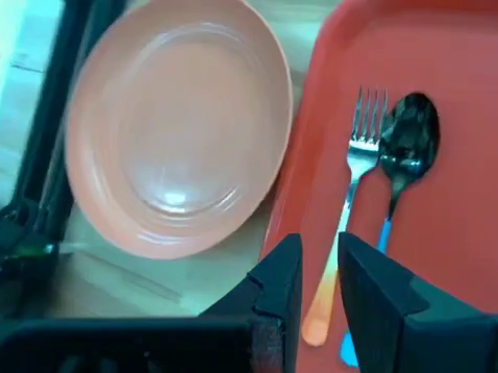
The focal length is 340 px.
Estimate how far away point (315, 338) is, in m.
0.265
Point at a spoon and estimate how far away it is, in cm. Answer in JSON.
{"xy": [411, 134], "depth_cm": 23.6}
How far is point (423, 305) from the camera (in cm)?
6.2
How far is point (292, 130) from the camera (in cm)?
27.1
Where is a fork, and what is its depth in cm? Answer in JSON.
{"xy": [366, 129], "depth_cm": 26.7}
